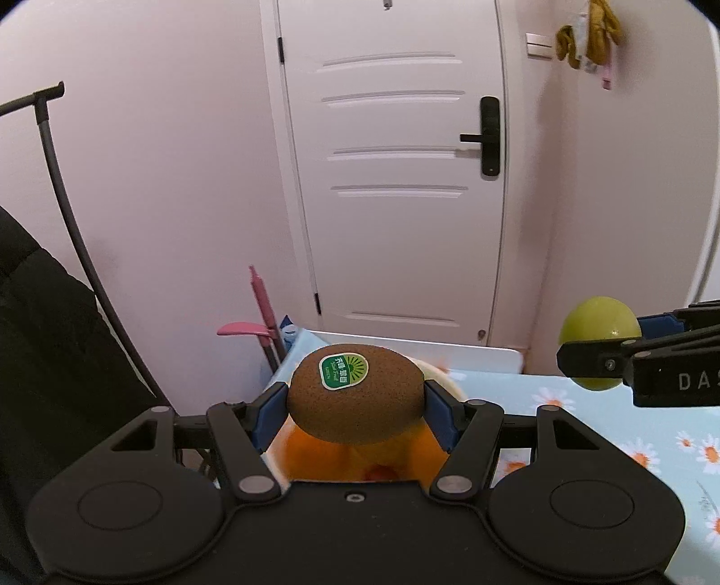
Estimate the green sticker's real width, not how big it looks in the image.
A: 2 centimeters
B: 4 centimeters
A: 2 centimeters
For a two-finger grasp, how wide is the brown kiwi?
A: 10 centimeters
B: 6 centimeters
B: 6 centimeters
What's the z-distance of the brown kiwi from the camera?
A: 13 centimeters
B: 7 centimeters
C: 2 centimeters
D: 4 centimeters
A: 13 centimeters
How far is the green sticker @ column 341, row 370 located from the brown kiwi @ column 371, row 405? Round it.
2 centimeters
